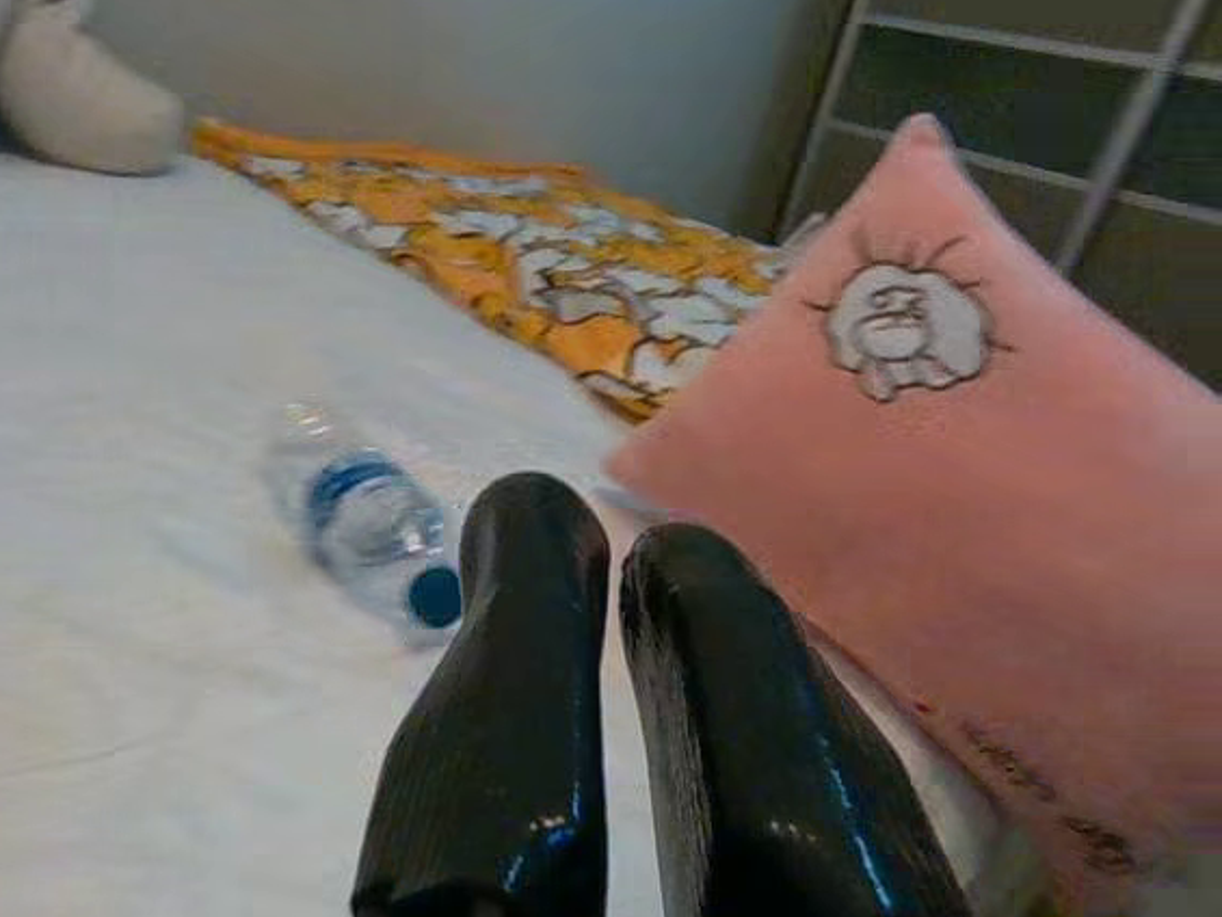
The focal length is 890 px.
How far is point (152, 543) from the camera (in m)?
0.46
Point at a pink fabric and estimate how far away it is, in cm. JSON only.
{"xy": [970, 474], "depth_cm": 45.0}
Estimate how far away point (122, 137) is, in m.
1.04
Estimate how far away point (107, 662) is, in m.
0.38
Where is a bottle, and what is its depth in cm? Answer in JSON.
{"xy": [368, 522], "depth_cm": 45.0}
